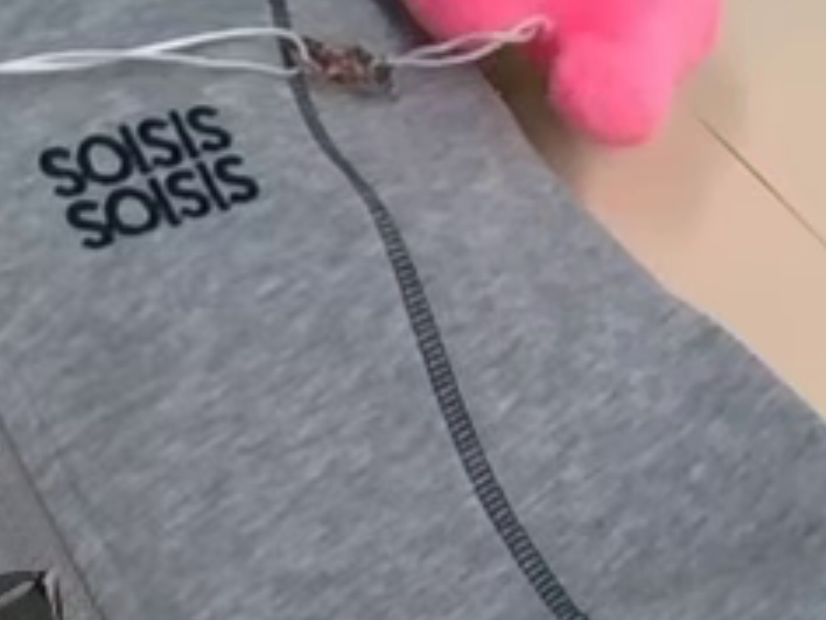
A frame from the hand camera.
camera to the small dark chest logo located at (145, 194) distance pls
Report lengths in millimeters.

The camera sees the small dark chest logo located at (145, 194) at a depth of 291 mm.

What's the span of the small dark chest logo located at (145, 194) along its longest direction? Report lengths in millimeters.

In the real world, the longest dimension of the small dark chest logo located at (145, 194) is about 39 mm.

